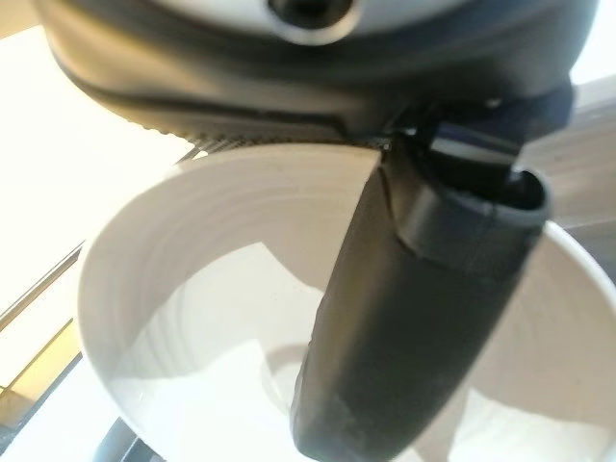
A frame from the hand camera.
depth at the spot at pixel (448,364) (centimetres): 6.8
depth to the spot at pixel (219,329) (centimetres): 14.2
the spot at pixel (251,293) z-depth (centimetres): 13.5
